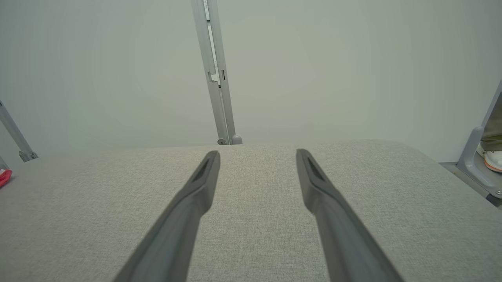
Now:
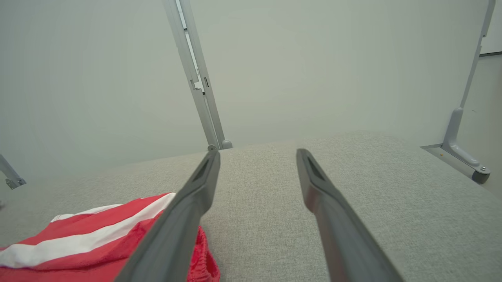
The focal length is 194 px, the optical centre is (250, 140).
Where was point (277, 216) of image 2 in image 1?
[287, 219]
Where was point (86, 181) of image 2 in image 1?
[97, 162]
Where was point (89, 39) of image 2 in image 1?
[112, 22]
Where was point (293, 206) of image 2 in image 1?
[304, 211]
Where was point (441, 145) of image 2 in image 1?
[456, 164]
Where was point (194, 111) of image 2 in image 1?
[208, 103]
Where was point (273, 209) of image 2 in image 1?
[283, 211]
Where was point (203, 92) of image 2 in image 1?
[219, 85]
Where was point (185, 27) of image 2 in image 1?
[208, 19]
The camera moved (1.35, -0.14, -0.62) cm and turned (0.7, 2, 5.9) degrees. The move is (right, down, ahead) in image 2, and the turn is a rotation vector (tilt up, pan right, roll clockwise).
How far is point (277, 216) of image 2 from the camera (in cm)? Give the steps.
Same point in image 1: (287, 219)
Lens distortion: small
Without the rotation = (287, 219) rotated by (-0.7, -2, -5.9) degrees = (288, 217)
Shift in x = 288 - 277 = 11 px
Pixels from centre = 288 - 250 = 38 px
Depth = (focal length * move right - pixels from centre * move ahead) / shift = (194 * 1.35 - 38 * (-0.62)) / 11 = (261.9 - (-23.56)) / 11 = 285.46 / 11 = 26.0 cm
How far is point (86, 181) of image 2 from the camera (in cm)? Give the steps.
Same point in image 1: (97, 162)
Lens distortion: small
Without the rotation = (97, 162) rotated by (-0.7, -2, -5.9) degrees = (89, 182)
Shift in x = 89 - 86 = 3 px, too small to triangulate
Depth ≈ 44.0 cm
